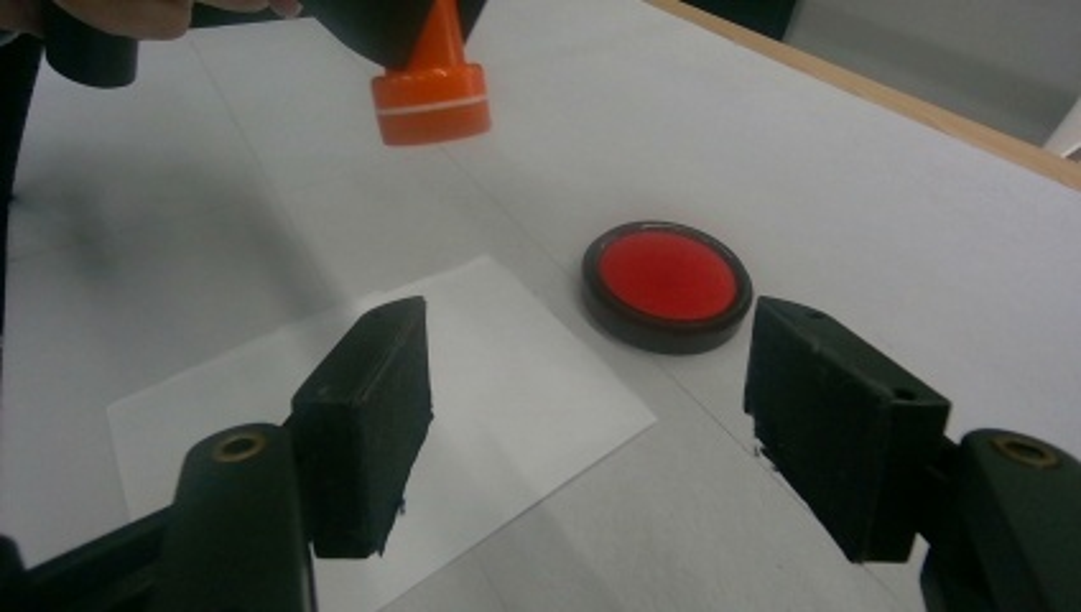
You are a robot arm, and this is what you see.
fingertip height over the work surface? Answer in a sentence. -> The drop is 7.4 cm.
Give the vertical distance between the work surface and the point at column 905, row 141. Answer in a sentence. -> Its height is 0.0 cm.
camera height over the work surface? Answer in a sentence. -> The camera is at 15.7 cm.
